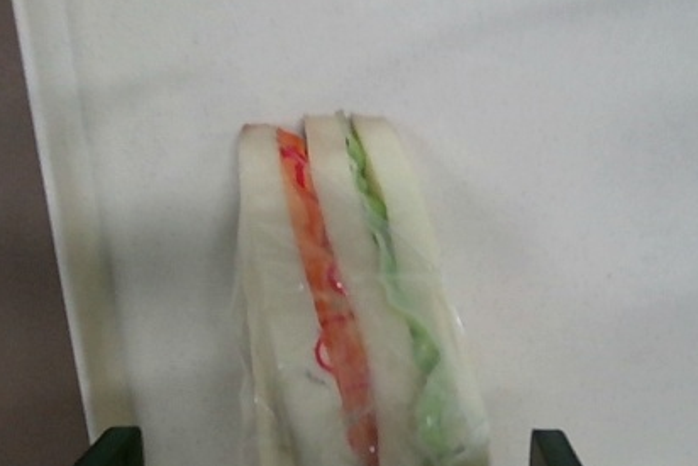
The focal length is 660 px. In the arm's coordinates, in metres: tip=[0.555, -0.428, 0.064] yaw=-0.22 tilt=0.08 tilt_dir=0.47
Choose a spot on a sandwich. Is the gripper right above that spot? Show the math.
Sandwich: at (361, 375)
Spot straight below the gripper: (342, 439)
Offset right in the image ~ 0.005 m
Offset up in the image ~ 0.020 m
Image right, in the arm's axes = (cos(yaw), sin(yaw)) = (cos(-0.22), sin(-0.22)) = (0.976, -0.218)
Image up, in the arm's axes = (-sin(yaw), cos(yaw)) = (0.218, 0.976)
Move = offset right * image right + offset up * image up = 0.005 * (0.976, -0.218) + 0.020 * (0.218, 0.976) = (0.009, 0.018) m
Target = tip + move = (0.555, -0.428) + (0.009, 0.018) = (0.564, -0.410) m
Length of the move = sqrt(0.009**2 + 0.018**2) = 0.02012 m
Lined up (within 0.02 m)? 0.02012 >= 0.02, so no
